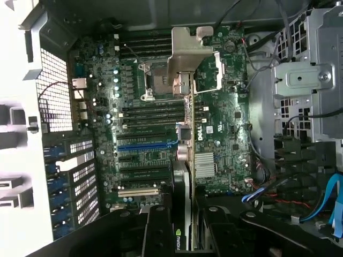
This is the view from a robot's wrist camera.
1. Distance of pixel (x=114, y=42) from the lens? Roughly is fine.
about 36cm
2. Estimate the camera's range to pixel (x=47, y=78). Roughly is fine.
about 28cm
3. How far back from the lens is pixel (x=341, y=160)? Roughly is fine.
about 30cm
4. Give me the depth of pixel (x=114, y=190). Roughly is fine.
about 39cm
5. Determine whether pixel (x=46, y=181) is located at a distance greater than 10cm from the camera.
yes
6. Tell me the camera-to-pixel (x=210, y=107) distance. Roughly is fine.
about 38cm
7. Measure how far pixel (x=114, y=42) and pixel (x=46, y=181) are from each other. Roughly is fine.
about 25cm
